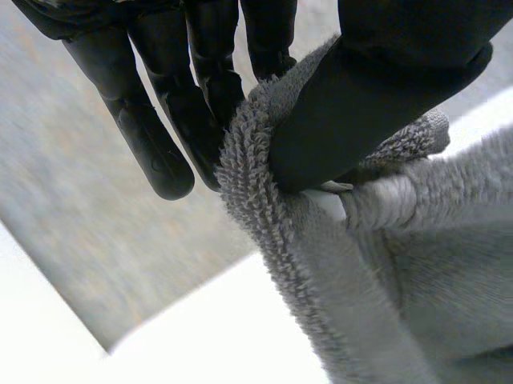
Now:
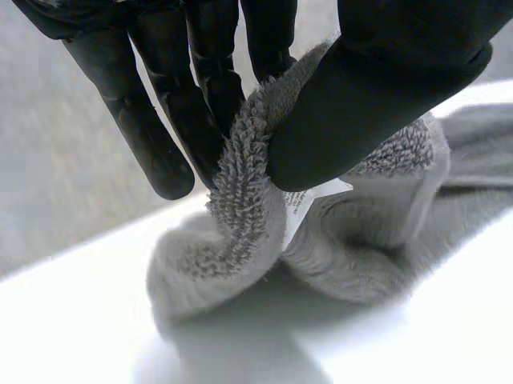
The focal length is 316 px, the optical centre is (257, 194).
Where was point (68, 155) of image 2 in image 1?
[178, 223]
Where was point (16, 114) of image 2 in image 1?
[139, 200]
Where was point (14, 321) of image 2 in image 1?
[179, 368]
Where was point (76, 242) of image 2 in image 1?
[193, 289]
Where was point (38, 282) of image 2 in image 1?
[179, 331]
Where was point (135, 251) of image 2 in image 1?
[246, 303]
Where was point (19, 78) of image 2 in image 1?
[137, 173]
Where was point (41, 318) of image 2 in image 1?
[198, 367]
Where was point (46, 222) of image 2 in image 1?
[170, 277]
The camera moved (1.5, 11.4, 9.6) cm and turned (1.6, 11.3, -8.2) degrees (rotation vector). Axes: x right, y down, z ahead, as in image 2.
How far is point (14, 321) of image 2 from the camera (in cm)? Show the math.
Same point in image 1: (179, 368)
Lens distortion: small
Without the rotation = (179, 368) rotated by (-1.6, -11.3, 8.2) degrees = (79, 376)
Parallax in x = 79 - 14 = 65 px
Pixels from centre = 79 - 257 = -178 px
Depth = (focal length * move right - pixels from centre * move ahead) / parallax = (316 * 1.5 - (-178) * 9.6) / 65 = (474 - (-1708.8)) / 65 = 2182.8 / 65 = 33.6 cm
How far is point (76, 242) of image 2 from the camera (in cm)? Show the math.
Same point in image 1: (193, 289)
Lens distortion: small
Without the rotation = (193, 289) rotated by (-1.6, -11.3, 8.2) degrees = (109, 290)
Parallax in y = 290 - 242 = 48 px
Pixels from centre = 290 - 194 = 96 px
Depth = (focal length * move down - pixels from centre * move ahead) / parallax = (316 * 11.4 - 96 * 9.6) / 48 = (3602.4 - 921.6) / 48 = 2680.8 / 48 = 55.9 cm
